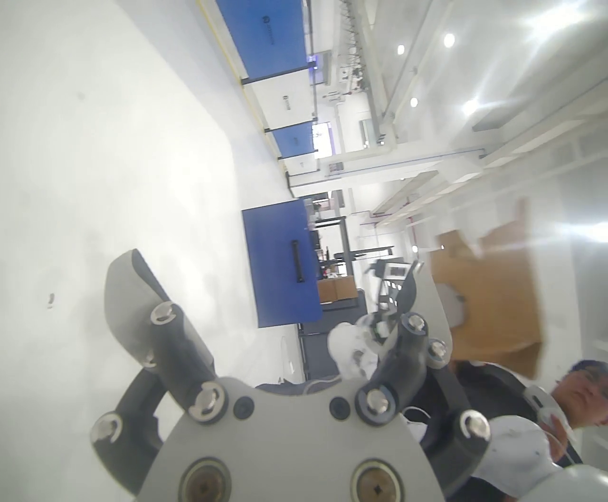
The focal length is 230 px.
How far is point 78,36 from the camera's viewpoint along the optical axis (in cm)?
21.4

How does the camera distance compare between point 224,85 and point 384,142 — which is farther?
point 384,142

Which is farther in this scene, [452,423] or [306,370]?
[306,370]

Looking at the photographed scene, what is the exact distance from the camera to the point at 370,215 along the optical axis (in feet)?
24.91

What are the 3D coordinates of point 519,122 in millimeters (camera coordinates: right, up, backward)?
(4488, 2561, -4165)

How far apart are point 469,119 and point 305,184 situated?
12.770 ft

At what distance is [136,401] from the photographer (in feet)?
0.24

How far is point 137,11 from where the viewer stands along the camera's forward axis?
126.6cm

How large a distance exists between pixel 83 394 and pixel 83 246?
132mm

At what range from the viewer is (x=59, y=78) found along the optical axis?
19.4 cm

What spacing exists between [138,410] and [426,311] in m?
0.11

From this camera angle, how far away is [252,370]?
212.5 cm

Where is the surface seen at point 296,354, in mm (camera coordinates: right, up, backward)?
(16, -1847, -4037)

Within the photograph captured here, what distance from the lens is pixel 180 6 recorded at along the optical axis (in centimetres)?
184.7

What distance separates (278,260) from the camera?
72.6 centimetres

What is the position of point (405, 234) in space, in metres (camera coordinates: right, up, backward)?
(3.717, 0.574, -7.605)

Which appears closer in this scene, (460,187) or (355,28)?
(355,28)

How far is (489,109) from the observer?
4.18 metres

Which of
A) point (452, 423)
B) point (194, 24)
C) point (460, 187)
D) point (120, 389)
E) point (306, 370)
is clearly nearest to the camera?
point (452, 423)

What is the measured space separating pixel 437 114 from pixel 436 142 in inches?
24.92

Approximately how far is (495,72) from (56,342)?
244.71 inches

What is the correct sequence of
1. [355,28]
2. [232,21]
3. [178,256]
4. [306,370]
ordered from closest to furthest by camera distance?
[178,256] → [232,21] → [306,370] → [355,28]

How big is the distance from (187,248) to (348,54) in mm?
7024
